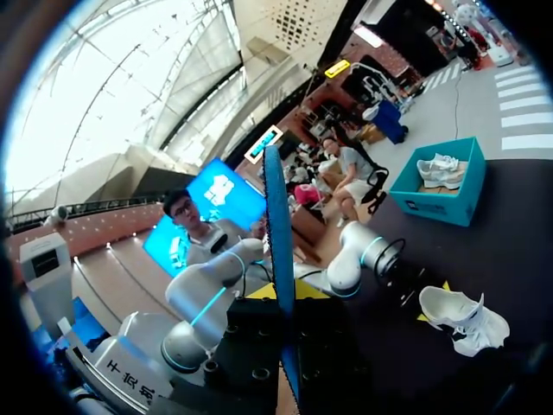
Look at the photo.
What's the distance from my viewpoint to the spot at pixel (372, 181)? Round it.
184 cm

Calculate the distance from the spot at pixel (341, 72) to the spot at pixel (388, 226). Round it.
611 cm

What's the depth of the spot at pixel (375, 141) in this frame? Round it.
416 cm

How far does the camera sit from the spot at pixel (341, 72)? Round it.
448 cm

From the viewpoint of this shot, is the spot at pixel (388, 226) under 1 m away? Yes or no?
yes

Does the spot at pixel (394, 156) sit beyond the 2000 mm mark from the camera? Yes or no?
yes

